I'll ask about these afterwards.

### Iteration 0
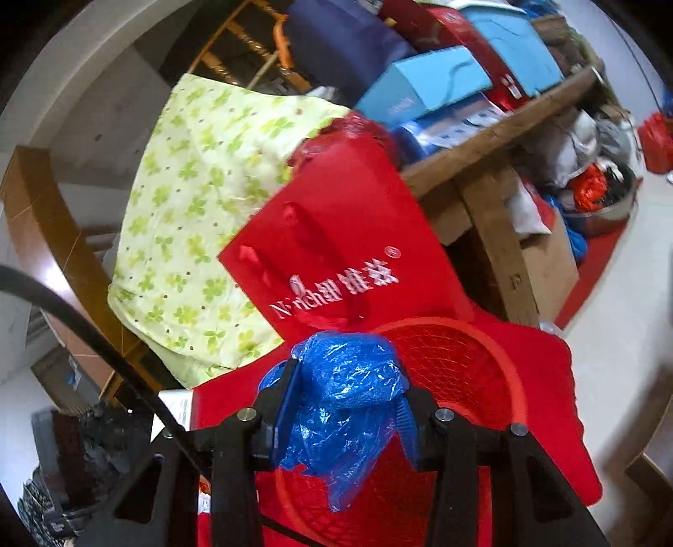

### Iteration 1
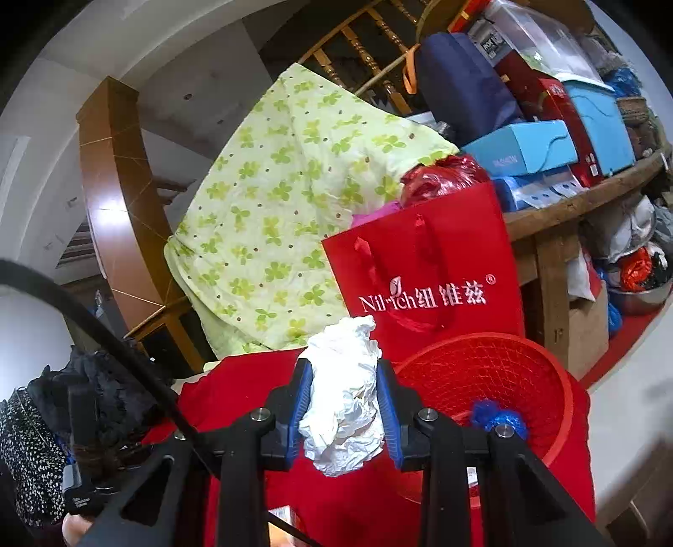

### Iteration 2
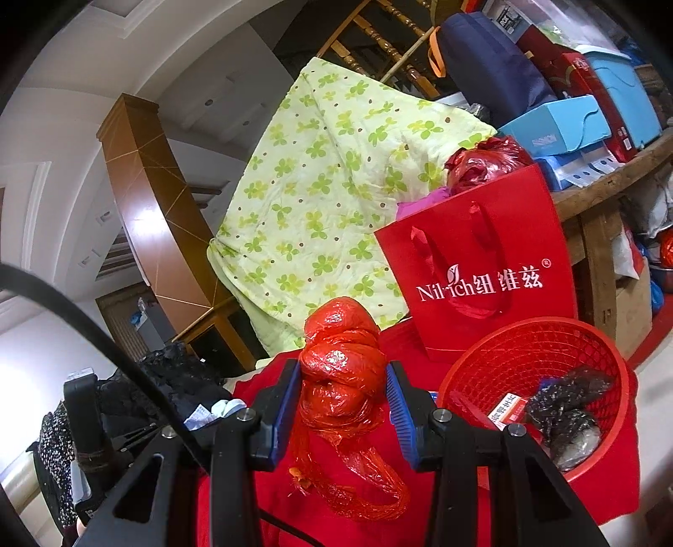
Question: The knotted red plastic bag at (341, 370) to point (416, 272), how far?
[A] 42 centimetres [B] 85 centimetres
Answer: A

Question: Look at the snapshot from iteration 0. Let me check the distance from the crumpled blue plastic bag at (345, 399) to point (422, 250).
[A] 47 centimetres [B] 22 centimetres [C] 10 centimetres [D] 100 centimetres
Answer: B

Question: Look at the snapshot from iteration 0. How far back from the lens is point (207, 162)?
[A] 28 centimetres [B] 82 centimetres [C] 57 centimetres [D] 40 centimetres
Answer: B

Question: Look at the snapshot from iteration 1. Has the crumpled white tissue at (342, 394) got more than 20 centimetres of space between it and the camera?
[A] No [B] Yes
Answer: A

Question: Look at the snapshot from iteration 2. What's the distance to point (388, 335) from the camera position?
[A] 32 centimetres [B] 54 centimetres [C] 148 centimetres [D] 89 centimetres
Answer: D

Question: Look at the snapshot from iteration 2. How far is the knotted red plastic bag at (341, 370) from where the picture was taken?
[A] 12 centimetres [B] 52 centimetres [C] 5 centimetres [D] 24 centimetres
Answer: A

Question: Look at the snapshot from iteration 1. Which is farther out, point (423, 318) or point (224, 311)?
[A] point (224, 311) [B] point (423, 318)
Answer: A

